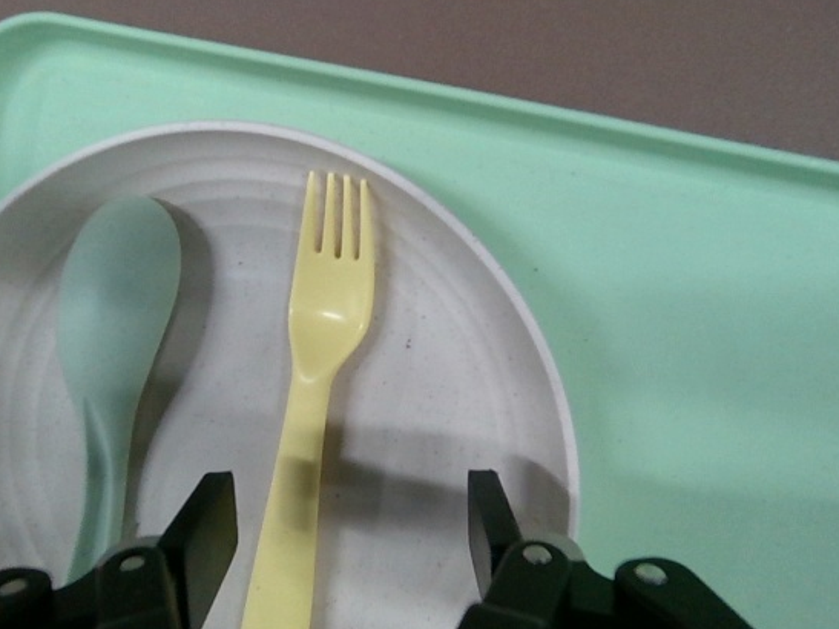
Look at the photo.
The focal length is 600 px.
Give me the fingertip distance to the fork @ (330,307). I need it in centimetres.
5.3 cm
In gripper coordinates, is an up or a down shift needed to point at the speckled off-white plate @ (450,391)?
up
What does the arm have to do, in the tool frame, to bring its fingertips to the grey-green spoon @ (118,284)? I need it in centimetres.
6.7 cm to the left; 5.7 cm up; 1.3 cm forward
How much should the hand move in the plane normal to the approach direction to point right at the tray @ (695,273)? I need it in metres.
0.099 m to the right; 0.060 m up
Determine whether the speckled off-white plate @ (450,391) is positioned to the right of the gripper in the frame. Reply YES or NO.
YES
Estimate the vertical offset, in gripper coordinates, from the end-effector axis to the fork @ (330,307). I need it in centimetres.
5.1 cm up
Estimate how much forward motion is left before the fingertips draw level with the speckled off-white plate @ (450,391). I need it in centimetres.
1.7 cm
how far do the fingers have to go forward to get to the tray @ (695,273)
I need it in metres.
0.012 m
